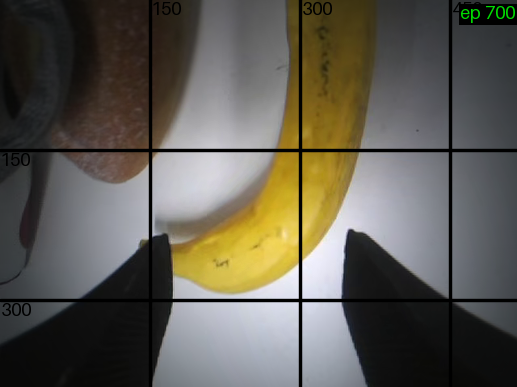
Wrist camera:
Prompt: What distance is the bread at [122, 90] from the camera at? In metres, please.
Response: Maybe 0.193 metres.

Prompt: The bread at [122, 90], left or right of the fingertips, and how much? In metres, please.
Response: It's 0.063 metres to the left.

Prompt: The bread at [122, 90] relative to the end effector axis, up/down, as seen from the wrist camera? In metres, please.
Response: Estimate: 0.033 metres up.

